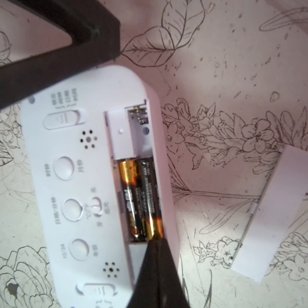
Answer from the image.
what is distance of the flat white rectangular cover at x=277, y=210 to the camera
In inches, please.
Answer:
4.8 inches
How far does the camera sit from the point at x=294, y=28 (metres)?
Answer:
0.108 metres
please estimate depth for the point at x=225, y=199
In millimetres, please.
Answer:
130 millimetres
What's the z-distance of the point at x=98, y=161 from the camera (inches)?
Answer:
3.7 inches
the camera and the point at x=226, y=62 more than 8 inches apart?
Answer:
no
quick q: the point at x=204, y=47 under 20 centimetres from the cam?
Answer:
yes
